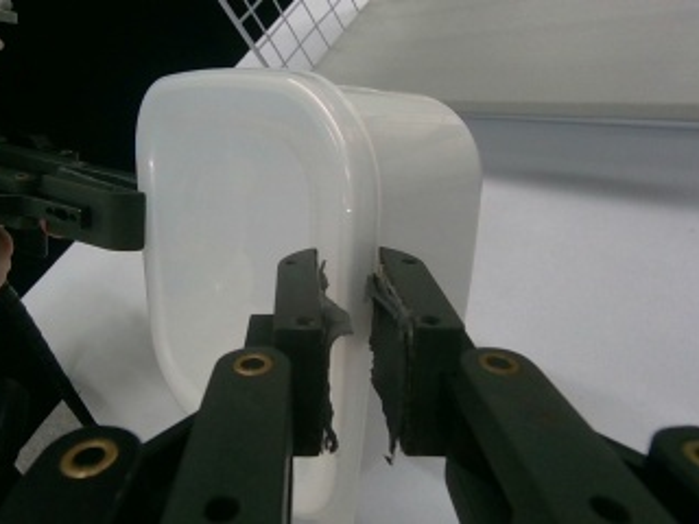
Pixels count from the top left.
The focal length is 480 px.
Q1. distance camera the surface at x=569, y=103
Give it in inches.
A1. Roughly 10.3 in

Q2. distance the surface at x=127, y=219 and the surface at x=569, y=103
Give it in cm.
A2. Roughly 22.9 cm

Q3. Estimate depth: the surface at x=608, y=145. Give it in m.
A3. Roughly 0.250 m

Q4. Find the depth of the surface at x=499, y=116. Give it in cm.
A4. Roughly 29.1 cm

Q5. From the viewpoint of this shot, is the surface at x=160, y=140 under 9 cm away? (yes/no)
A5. No

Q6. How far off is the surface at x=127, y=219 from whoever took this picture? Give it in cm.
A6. Roughly 18.1 cm

